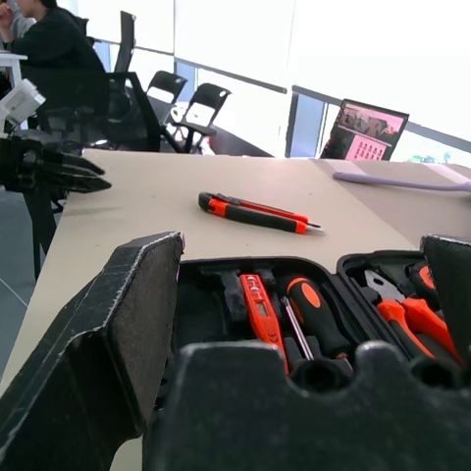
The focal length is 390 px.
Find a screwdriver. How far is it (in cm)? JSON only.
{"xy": [312, 309], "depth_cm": 28.1}
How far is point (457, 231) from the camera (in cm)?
51.6
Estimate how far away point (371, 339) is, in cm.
25.7
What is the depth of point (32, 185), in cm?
41.6
